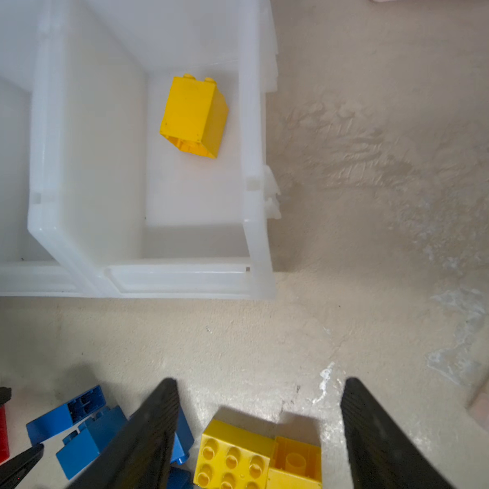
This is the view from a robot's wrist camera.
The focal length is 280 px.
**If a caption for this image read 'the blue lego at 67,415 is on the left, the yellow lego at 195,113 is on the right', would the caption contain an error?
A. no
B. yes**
A. no

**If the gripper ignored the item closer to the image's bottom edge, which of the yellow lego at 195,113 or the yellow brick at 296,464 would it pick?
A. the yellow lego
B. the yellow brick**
A. the yellow lego

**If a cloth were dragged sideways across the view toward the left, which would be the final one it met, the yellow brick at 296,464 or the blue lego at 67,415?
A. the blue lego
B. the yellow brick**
A. the blue lego

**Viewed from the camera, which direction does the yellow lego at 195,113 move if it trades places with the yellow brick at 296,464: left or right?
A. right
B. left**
A. right

